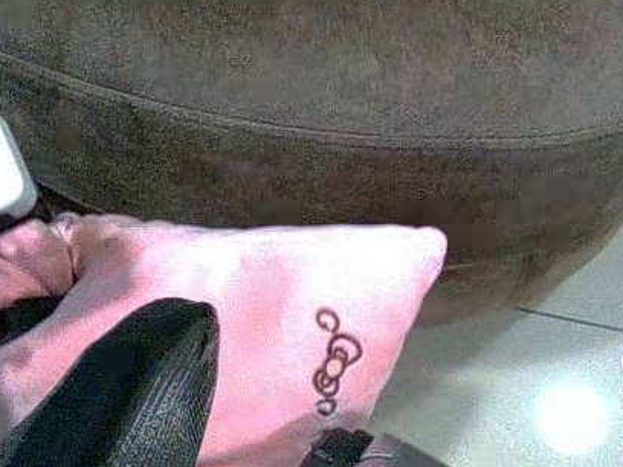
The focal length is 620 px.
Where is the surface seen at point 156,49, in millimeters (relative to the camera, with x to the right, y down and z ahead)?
(-69, -82, 290)

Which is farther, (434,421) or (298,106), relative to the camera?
(434,421)

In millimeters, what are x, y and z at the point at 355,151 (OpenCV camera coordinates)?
(21, -40, 304)

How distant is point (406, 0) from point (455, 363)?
404mm

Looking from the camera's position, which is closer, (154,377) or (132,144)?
(154,377)

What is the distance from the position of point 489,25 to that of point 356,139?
82 mm

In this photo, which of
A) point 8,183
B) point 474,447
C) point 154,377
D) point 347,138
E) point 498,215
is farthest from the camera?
point 474,447

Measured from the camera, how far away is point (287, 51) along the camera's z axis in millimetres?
284

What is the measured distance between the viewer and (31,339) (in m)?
0.278

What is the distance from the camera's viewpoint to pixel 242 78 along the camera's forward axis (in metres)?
0.288

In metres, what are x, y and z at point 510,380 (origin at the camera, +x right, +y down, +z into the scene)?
(0.196, 0.146, 0.588)

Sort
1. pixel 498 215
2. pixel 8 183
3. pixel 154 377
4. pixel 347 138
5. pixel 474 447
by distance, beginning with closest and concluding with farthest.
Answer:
pixel 154 377
pixel 8 183
pixel 347 138
pixel 498 215
pixel 474 447

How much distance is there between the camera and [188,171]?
0.324m

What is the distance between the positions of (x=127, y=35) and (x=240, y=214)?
0.107 m

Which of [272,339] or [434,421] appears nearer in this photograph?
[272,339]

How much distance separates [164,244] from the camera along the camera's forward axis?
11.04 inches

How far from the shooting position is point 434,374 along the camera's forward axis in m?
0.592

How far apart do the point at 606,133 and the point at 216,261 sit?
0.213m

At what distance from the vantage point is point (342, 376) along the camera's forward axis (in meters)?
0.300

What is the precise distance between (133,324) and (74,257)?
0.737 ft

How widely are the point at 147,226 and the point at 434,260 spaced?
14.1 centimetres

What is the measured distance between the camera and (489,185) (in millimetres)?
332

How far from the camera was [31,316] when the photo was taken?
0.286 meters
